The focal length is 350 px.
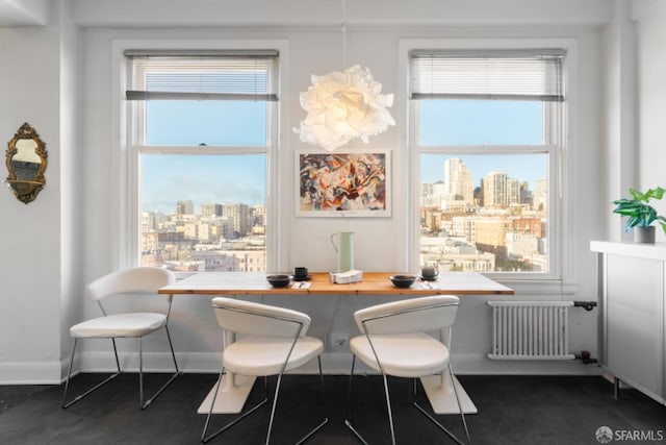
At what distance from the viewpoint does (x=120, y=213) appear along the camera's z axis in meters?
2.90

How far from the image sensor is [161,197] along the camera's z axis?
118 inches

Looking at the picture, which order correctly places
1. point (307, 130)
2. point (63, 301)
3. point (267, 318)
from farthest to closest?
point (63, 301)
point (307, 130)
point (267, 318)

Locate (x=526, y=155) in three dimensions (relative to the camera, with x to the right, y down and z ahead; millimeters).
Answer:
(1609, -555, 2930)

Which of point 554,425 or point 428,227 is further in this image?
point 428,227

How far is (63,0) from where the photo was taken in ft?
8.90

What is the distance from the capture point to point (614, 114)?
2695 mm

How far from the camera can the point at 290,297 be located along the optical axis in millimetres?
2844

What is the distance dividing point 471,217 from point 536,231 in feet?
1.79

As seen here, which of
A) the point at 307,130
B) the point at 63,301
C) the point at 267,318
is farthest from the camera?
the point at 63,301

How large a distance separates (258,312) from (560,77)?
2.99 m

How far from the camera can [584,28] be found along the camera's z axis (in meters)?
2.83

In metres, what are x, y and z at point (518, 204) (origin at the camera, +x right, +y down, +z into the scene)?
(1.56, -0.15, 2.95)

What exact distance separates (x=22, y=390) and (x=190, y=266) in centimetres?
141

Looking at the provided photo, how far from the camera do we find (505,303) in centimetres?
274

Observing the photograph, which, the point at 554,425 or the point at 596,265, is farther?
the point at 596,265

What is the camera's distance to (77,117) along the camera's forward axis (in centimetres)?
285

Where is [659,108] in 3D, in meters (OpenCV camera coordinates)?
(2.29, -0.80, 2.46)

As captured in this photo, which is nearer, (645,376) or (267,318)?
(267,318)

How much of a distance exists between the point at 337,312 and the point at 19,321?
2446 millimetres

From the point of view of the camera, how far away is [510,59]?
114 inches

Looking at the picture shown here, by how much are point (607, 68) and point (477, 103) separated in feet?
3.27

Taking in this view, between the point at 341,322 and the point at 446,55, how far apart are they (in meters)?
2.33
